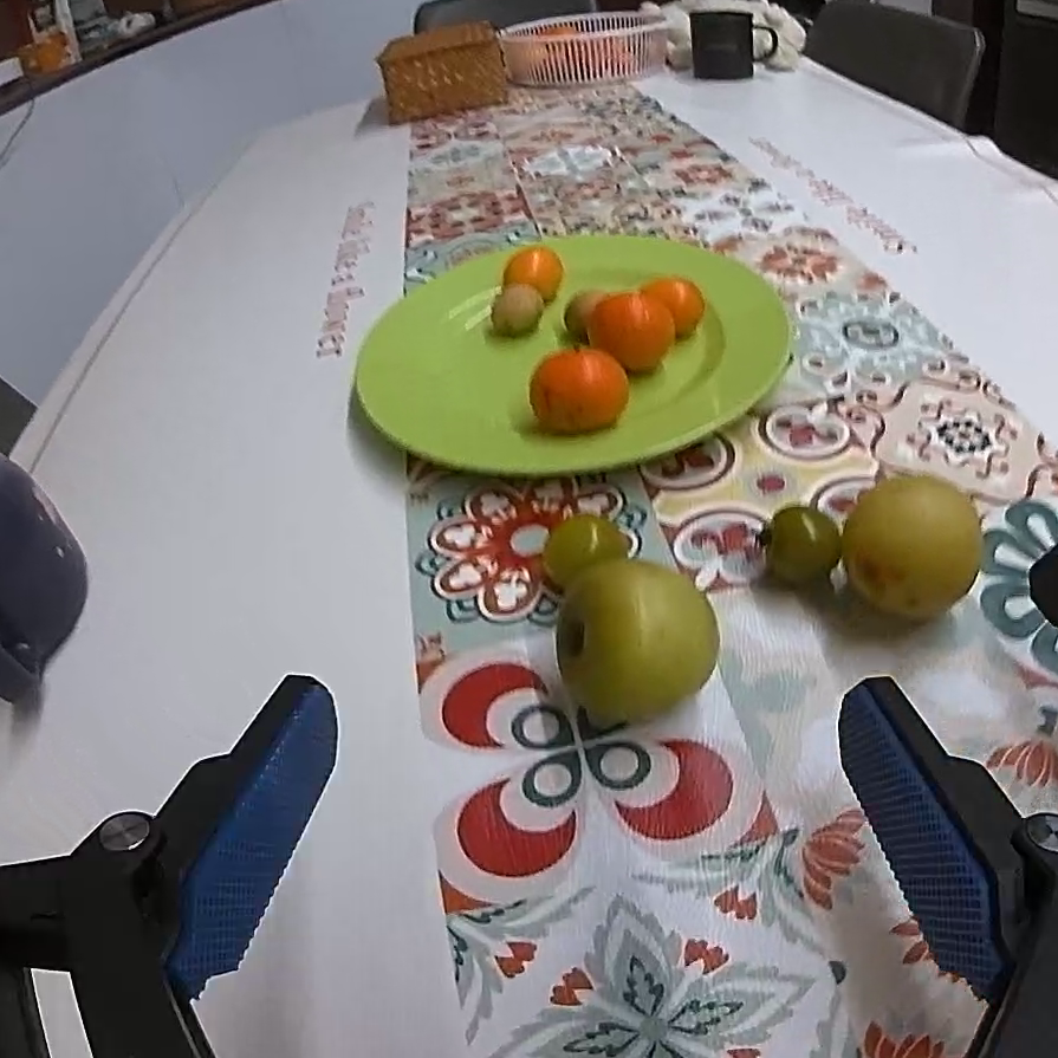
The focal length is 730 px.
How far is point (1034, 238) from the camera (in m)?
0.448
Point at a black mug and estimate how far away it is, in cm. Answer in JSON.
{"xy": [724, 36], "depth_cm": 79.7}
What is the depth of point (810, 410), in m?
0.320
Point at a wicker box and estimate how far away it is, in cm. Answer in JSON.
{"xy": [434, 73], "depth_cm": 78.9}
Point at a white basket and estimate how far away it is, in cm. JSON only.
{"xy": [611, 46], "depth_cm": 82.3}
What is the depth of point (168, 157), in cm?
157.1
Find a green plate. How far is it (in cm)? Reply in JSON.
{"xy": [448, 388], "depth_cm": 35.0}
